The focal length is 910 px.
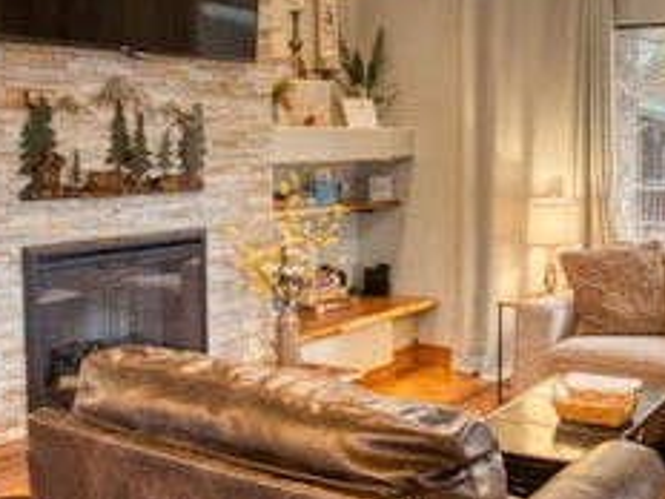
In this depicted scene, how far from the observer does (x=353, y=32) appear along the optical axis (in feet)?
20.1

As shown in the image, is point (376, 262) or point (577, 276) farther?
point (376, 262)

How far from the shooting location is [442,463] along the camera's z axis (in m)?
1.50

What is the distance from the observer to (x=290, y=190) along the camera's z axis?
14.6 ft

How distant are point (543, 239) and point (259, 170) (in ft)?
5.28

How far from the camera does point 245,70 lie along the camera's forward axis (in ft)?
14.3

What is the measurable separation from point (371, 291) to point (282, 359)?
2279 millimetres

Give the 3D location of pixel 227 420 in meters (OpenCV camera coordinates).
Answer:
(-0.18, 0.31, 1.70)

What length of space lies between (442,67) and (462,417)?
4.50 m

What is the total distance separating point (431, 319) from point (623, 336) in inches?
69.5

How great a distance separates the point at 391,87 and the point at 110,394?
4.45 meters

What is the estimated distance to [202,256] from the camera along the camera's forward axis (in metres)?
4.23

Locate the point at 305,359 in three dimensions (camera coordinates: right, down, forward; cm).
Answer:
(-12, 59, 500)

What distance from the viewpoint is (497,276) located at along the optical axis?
553 cm

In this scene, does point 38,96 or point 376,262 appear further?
point 376,262

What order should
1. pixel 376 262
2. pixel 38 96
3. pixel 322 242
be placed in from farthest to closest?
pixel 376 262
pixel 322 242
pixel 38 96

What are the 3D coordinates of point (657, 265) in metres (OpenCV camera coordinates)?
(1.69, 0.08, 4.50)

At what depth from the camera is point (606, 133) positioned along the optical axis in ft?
16.5

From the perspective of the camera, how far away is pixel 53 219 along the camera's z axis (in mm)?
3692

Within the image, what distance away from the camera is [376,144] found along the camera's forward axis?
5.73 m

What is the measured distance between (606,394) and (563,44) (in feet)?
8.85

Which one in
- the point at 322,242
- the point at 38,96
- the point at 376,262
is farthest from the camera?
the point at 376,262

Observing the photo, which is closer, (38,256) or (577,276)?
(38,256)
